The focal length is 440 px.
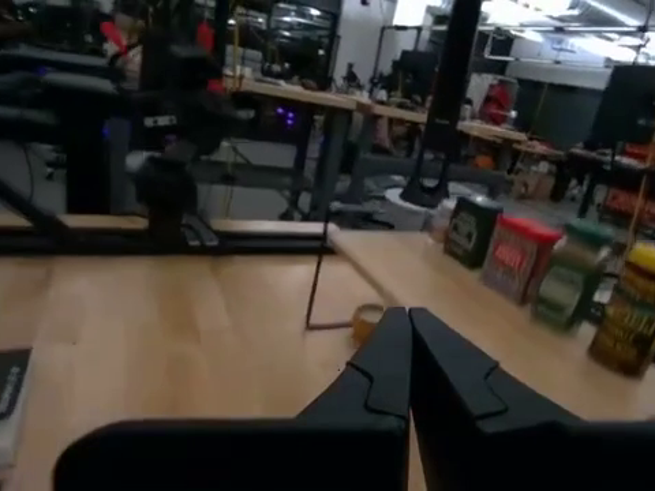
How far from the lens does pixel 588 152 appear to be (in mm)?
2741

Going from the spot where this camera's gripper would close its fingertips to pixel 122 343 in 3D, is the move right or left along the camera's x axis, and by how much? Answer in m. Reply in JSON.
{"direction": "left", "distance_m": 0.267}

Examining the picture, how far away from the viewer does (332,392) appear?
2.55 inches

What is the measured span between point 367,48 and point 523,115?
225.3 cm

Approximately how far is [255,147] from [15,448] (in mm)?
3170

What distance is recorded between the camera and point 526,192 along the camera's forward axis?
5.644 meters

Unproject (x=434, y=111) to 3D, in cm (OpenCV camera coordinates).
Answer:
(47.8, -59.7, 194.5)

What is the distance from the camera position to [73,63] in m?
1.192

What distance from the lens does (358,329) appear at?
633 millimetres

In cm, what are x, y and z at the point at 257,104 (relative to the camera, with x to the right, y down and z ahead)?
(-10.2, -20.6, 66.2)

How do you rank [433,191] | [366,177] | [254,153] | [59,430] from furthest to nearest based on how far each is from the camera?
[254,153]
[366,177]
[433,191]
[59,430]

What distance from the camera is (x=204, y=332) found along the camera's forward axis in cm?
60.2

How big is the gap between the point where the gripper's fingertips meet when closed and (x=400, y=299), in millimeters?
343

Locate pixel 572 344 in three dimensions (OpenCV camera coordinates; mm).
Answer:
(235, 95, 405)

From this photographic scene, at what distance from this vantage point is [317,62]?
5.095 meters

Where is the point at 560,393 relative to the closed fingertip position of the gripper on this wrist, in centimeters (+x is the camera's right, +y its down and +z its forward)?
(16.1, 9.6, 22.2)

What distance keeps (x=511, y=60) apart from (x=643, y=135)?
392.0cm

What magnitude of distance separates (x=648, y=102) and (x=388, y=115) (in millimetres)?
1432

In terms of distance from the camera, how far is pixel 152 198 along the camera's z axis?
742 millimetres

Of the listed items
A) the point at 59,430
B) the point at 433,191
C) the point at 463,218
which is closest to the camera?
the point at 59,430

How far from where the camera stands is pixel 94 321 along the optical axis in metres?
0.590

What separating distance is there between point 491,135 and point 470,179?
377 mm

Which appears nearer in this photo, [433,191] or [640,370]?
[640,370]

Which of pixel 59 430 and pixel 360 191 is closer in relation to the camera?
pixel 59 430

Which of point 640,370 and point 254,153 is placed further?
point 254,153

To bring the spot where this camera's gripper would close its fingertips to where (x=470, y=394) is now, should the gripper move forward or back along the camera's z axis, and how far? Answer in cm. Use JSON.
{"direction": "back", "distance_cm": 4.6}

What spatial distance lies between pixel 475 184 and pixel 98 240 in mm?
3080
